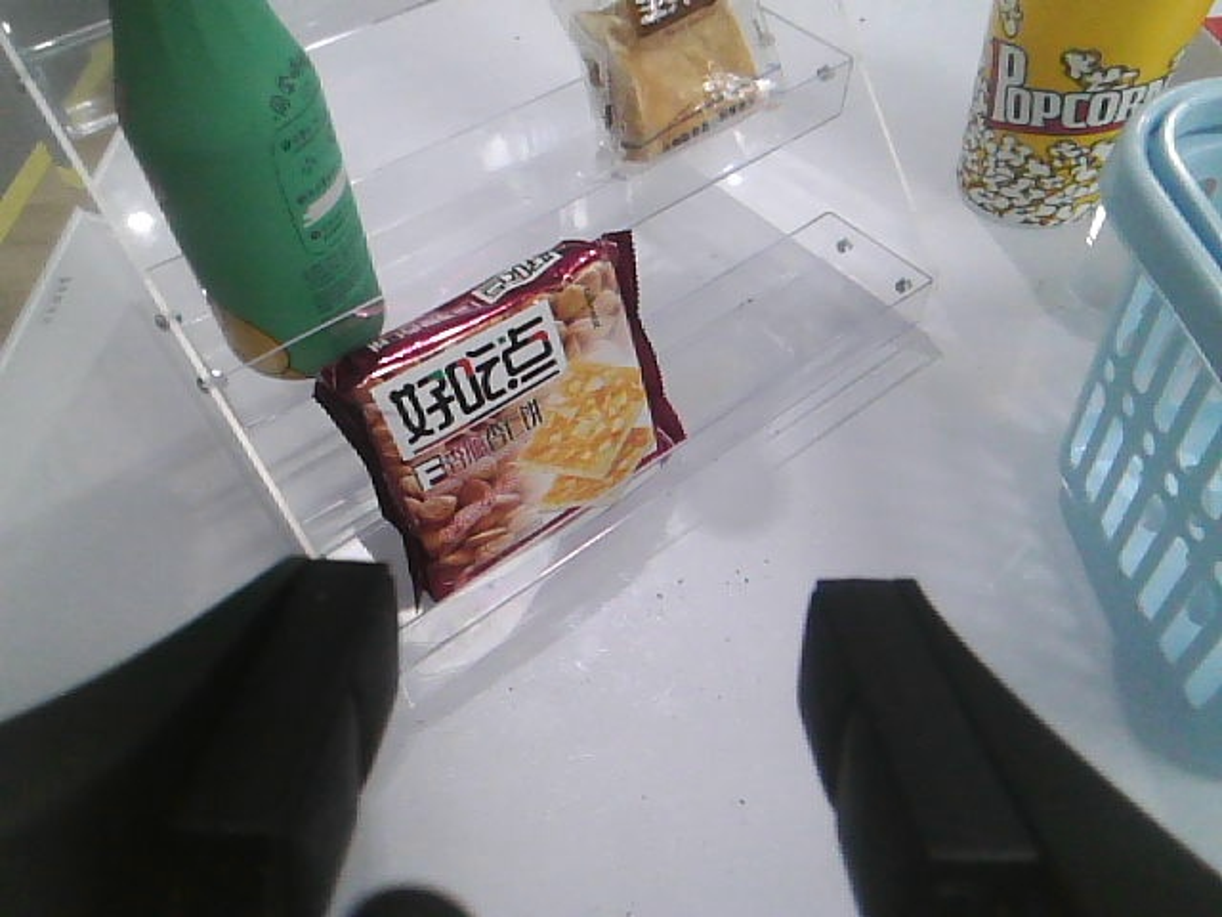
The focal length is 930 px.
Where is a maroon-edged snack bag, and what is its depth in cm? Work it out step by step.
Location: (499, 415)
Edge pixels: (375, 485), (646, 340)
Size in the image = √((646 − 375)² + (485 − 340)²) = 307 px
Actual size ≈ 13.4 cm
Depth = focal length × actual size / size in the image = 930 × 13.4 / 307 = 40.6 cm
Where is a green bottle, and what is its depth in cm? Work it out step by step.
Location: (218, 90)
Edge pixels: (162, 203), (339, 149)
Size in the image = √((339 − 162)² + (203 − 149)²) = 185 px
Actual size ≈ 6.2 cm
Depth = focal length × actual size / size in the image = 930 × 6.2 / 185 = 31.2 cm
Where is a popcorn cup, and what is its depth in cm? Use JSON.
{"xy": [1072, 67], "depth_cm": 49.2}
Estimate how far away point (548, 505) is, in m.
0.419
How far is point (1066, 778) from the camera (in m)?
0.078
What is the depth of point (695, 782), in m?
0.374
